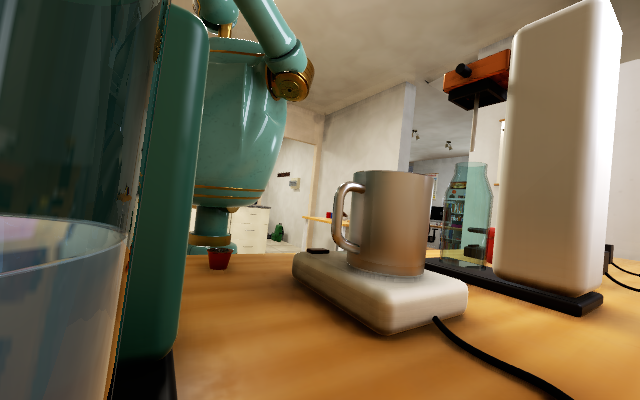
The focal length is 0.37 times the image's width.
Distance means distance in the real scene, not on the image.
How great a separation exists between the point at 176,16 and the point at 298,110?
4780 mm

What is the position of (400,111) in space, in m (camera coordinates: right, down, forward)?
(1.079, -1.186, 3.365)

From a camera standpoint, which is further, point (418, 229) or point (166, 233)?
point (418, 229)

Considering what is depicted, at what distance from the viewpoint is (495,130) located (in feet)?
7.803

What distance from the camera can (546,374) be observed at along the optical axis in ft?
0.612

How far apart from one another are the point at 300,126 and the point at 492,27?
3.073 m

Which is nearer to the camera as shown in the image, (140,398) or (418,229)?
(140,398)

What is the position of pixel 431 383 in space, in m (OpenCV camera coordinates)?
(0.072, 0.119, 0.163)

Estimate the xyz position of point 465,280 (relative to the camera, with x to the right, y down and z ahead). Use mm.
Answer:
(247, 137, 427)

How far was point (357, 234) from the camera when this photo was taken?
280 millimetres

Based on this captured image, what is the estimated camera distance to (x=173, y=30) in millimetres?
118

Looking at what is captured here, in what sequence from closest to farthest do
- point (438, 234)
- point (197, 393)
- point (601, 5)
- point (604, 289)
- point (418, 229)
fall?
1. point (197, 393)
2. point (418, 229)
3. point (601, 5)
4. point (604, 289)
5. point (438, 234)

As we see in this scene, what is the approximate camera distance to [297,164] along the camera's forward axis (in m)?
5.736

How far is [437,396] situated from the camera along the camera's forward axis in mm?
152

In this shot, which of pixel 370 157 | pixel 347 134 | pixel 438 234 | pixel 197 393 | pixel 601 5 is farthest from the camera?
pixel 438 234

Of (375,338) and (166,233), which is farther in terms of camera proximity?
(375,338)

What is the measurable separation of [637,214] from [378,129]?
2.776 metres

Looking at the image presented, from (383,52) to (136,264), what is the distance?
324.6 centimetres

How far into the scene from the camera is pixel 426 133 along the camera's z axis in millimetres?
5381

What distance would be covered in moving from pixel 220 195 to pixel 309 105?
4.182 meters

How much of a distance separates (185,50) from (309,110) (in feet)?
16.094

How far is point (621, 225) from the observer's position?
49.81 inches

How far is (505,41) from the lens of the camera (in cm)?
238.0
